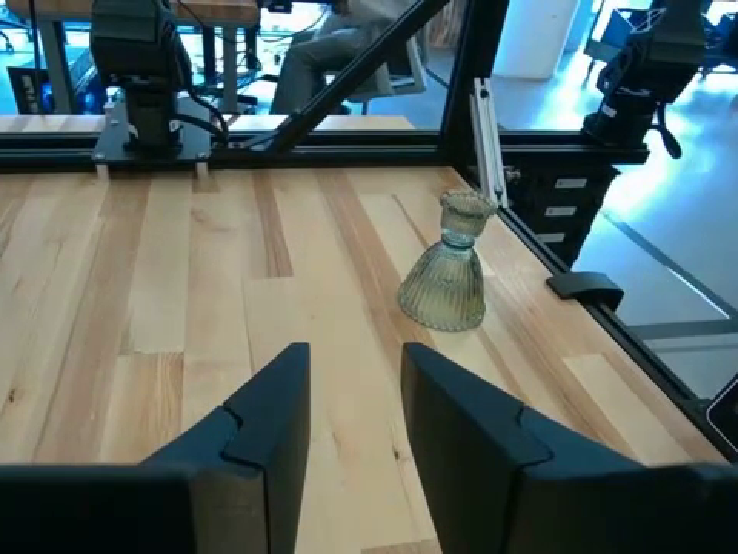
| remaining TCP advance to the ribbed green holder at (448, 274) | 25.7 centimeters |
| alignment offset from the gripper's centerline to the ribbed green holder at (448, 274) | 8.9 centimeters to the right, 6.7 centimeters down |
